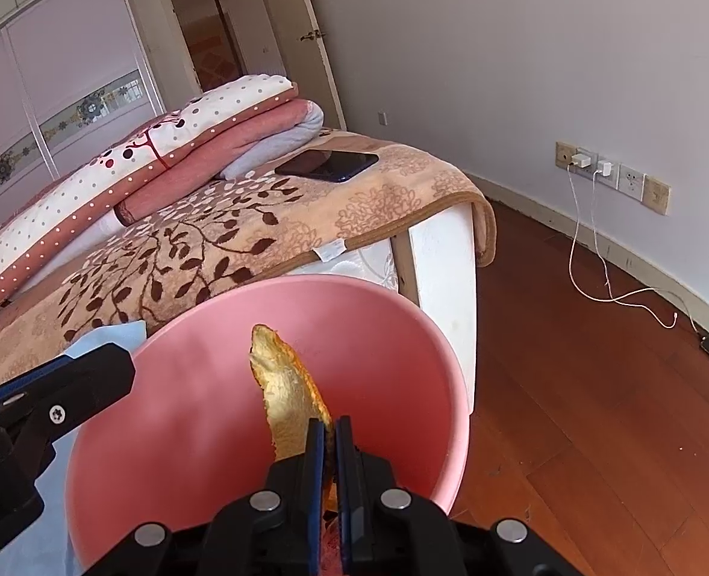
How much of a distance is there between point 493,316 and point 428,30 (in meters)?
1.238

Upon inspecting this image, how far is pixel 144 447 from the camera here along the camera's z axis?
208 mm

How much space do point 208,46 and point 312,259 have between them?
3.353 meters

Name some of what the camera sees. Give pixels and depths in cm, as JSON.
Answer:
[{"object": "wooden floor", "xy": [605, 439], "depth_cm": 55.8}, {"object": "orange peel", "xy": [288, 387], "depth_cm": 12.7}]

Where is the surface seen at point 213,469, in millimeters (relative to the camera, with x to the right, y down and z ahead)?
(-116, 147, 263)

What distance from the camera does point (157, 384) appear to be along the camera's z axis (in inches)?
9.00

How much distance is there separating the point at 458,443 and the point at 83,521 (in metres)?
0.184

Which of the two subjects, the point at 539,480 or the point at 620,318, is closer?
the point at 539,480

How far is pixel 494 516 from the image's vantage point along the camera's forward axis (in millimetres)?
506

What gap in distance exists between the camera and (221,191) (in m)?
0.539

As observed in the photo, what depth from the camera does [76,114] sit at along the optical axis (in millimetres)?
1744

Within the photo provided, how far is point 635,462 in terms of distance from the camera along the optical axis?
19.54 inches

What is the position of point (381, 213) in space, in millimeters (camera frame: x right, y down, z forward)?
(31, -84, 412)

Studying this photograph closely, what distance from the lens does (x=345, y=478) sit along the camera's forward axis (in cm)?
8.4

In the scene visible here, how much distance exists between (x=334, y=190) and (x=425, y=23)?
138.0 centimetres

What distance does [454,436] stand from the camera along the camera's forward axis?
125mm

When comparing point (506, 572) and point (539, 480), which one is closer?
point (506, 572)

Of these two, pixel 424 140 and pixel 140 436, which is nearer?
pixel 140 436
